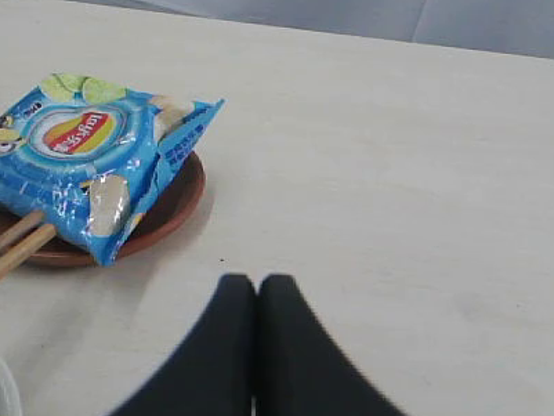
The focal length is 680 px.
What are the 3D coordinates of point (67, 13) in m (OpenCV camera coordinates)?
(-0.218, -0.202, 0.685)

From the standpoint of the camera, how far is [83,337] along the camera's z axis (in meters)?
0.348

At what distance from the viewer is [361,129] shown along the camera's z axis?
549 mm

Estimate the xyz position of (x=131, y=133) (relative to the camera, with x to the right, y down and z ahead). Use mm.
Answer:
(-85, -44, 393)

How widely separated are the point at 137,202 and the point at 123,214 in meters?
0.012

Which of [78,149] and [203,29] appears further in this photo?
[203,29]

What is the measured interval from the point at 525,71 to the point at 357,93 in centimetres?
18.7

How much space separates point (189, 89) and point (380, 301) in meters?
0.274

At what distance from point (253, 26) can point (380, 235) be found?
1.130 feet

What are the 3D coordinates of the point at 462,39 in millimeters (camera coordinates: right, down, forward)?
(240, -219, 888)

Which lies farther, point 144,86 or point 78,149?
point 144,86

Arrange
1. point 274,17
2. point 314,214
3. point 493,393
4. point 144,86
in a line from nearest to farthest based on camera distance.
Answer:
point 493,393 → point 314,214 → point 144,86 → point 274,17

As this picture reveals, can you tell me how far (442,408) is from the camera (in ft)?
1.123

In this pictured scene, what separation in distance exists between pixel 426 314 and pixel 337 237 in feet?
0.243

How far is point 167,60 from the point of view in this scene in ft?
2.025

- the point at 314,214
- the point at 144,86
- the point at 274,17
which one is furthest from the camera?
the point at 274,17

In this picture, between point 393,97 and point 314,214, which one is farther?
point 393,97

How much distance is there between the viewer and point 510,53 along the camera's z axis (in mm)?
888

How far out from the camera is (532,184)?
50.8 cm

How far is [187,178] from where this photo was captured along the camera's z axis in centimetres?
44.1

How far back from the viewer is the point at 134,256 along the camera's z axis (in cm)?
39.6

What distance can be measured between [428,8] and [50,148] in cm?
62.0

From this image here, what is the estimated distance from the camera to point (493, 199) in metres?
0.486
